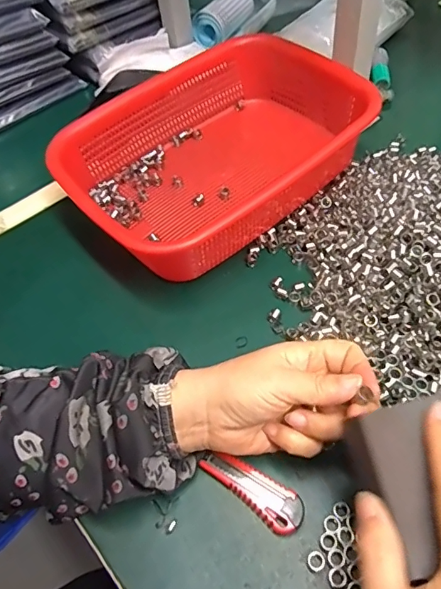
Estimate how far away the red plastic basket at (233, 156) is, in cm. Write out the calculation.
Endpoints: (102, 230), (337, 61)
Actual size ≈ 28.2 cm
Size in the image = √((337 − 102)² + (230 − 61)²) = 289 px
Focal length ≈ 470 px
Distance = focal length × actual size ÷ size in the image = 470 × 28.2 ÷ 289 = 45.9 cm
